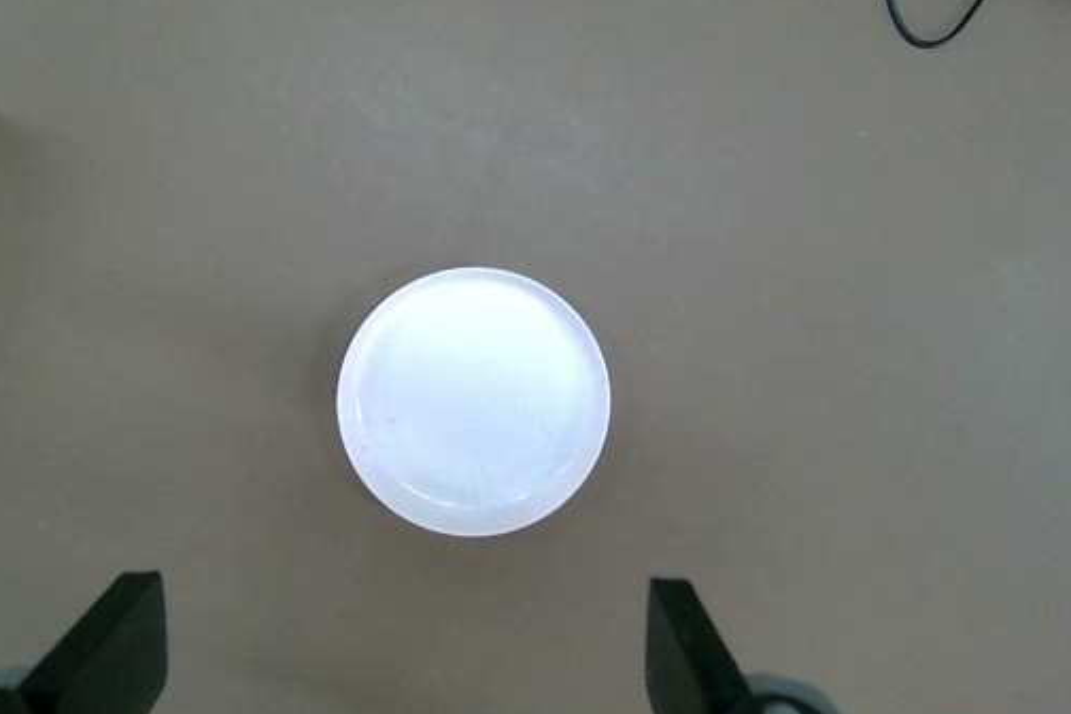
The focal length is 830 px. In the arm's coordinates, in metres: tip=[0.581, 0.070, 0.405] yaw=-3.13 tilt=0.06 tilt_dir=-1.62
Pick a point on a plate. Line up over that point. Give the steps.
Plate: at (474, 379)
Spot straight below the gripper: (445, 351)
Gap right in the picture: about 0.020 m
Gap up in the picture: about -0.020 m
Picture right, in the arm's axes = (cos(yaw), sin(yaw)) = (cos(-3.13), sin(-3.13)) = (-1.000, -0.012)
Picture up, in the arm's axes = (-sin(yaw), cos(yaw)) = (0.012, -1.000)
Move = gap right * picture right + gap up * picture up = 0.020 * (-1.000, -0.012) + (-0.020) * (0.012, -1.000) = (-0.020, 0.020) m
New position = tip + move = (0.581, 0.070) + (-0.020, 0.020) = (0.561, 0.090) m
Distance to move = sqrt((-0.020)^2 + 0.020^2) = 0.028 m
Lined up before the move (within 0.02 m)? 0.028 >= 0.02, so no
